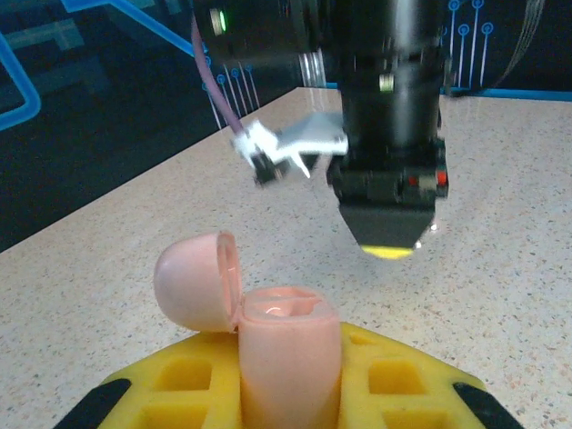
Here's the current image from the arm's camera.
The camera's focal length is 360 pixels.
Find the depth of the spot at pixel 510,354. The distance between the lens and the spot at pixel 510,354 is 23.1 centimetres.
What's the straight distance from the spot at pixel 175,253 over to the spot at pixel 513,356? The vector from the spot at pixel 175,253 to the spot at pixel 513,356 has a length of 25.0 centimetres.
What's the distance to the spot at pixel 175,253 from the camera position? The spot at pixel 175,253 lies at roughly 6.8 centimetres from the camera.
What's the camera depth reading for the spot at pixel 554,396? From where the picture was taken, the spot at pixel 554,396 is about 20.7 centimetres away.
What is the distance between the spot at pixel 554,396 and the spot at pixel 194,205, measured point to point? The spot at pixel 194,205 lies at a distance from the spot at pixel 554,396 of about 40.5 centimetres.
